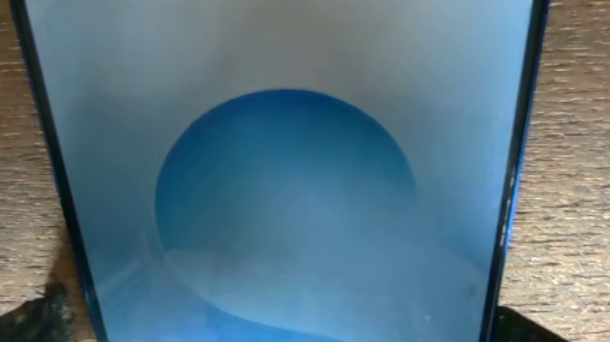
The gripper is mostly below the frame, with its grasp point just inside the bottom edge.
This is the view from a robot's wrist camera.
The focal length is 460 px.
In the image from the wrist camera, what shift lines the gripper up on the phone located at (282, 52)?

0.001 m to the right, 0.057 m up

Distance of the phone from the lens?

Approximately 0.069 m

